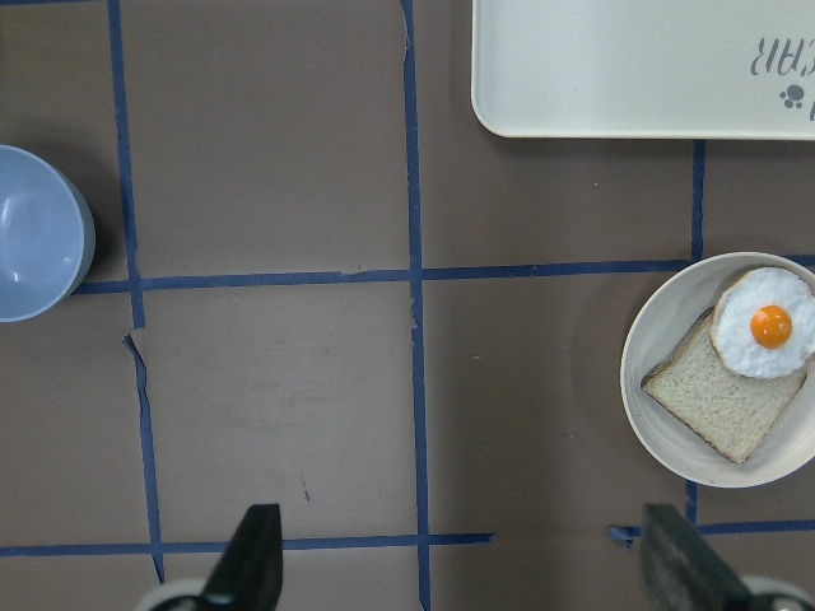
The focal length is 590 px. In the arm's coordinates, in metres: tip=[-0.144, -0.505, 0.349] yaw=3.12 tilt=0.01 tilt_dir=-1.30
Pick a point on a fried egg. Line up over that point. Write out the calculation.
Fried egg: at (762, 331)
Spot straight below the gripper: (426, 333)
Offset right in the picture ≈ 0.272 m
Offset up in the picture ≈ 0.005 m
Picture right, in the arm's axes = (cos(yaw), sin(yaw)) = (cos(3.12), sin(3.12)) = (-1.000, 0.022)
Picture up, in the arm's axes = (-sin(yaw), cos(yaw)) = (-0.022, -1.000)
Move = offset right · picture right + offset up · picture up = 0.272 · (-1.000, 0.022) + 0.005 · (-0.022, -1.000) = (-0.272, 0.001) m
Goal = tip + move = (-0.144, -0.505) + (-0.272, 0.001) = (-0.416, -0.504) m
Length of the move = √((-0.272)² + 0.001²) = 0.272 m
Lined up before moving (within 0.02 m)? 0.272 ≥ 0.02, so no
